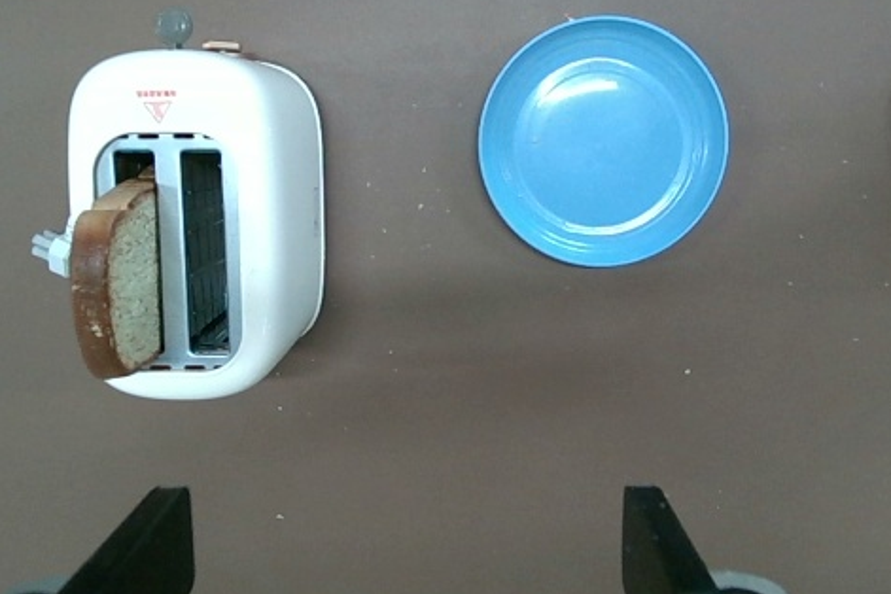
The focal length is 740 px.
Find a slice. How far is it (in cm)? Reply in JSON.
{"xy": [116, 250], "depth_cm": 39.5}
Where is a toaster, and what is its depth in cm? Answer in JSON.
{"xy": [226, 123], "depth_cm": 44.3}
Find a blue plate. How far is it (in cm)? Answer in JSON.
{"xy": [604, 123], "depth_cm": 59.5}
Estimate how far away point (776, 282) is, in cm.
62.1
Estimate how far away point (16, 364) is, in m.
0.630
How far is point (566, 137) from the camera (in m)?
0.597
